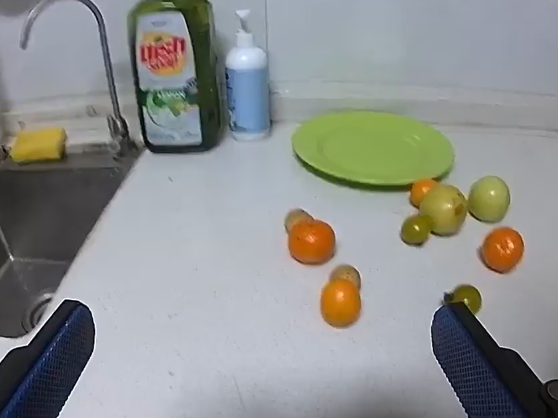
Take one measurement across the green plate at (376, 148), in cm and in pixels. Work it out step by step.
True size ≈ 22.0 cm
Opposite edges: (291, 141), (453, 155)
Apparent size = sqrt((453 - 291)^2 + (155 - 141)^2) = 163 px
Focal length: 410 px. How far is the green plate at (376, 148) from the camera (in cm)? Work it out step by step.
Distance = focal length * true size / apparent size = 410 * 22.0 / 163 = 55.3 cm
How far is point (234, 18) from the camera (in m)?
0.59
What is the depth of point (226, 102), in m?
0.61
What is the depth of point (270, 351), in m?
0.28
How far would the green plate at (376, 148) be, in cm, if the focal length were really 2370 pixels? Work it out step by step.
Distance = focal length * true size / apparent size = 2370 * 22.0 / 163 = 319.9 cm
